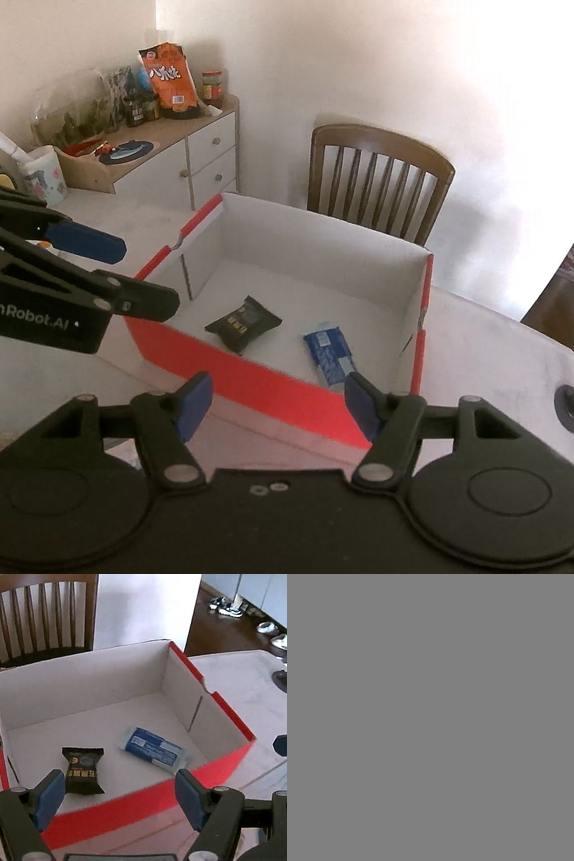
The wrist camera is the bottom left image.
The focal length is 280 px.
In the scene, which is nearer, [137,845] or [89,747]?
[137,845]

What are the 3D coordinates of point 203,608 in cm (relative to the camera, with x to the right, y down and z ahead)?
(60.9, -107.4, 262.6)

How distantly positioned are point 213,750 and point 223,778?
0.179 ft

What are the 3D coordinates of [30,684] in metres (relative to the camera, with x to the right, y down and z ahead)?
(-0.157, -0.045, 0.372)

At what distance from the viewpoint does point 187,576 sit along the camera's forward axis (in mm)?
1237

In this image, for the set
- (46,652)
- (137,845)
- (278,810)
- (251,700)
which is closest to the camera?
(278,810)

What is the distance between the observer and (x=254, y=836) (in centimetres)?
34.3

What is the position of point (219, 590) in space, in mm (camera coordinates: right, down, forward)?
(830, -1341, 2734)

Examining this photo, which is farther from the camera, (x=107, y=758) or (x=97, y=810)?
(x=107, y=758)

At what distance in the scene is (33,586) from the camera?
88.8 cm

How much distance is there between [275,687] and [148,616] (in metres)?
0.873

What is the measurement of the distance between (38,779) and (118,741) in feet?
0.432

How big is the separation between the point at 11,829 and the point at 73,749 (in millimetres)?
316

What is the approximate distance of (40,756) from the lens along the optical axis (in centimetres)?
38.5

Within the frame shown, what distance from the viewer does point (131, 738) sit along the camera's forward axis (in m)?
0.411

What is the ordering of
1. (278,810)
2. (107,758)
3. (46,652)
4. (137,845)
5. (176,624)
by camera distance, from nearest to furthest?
(278,810), (137,845), (107,758), (46,652), (176,624)

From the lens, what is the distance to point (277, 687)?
22.79 inches

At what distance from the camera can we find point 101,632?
122.0 centimetres

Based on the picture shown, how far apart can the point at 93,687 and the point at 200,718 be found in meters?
0.169

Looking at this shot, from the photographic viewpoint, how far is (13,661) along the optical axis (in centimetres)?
101.0

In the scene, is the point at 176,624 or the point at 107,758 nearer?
the point at 107,758

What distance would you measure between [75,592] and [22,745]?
78.9 cm

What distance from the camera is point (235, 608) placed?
2.622 metres
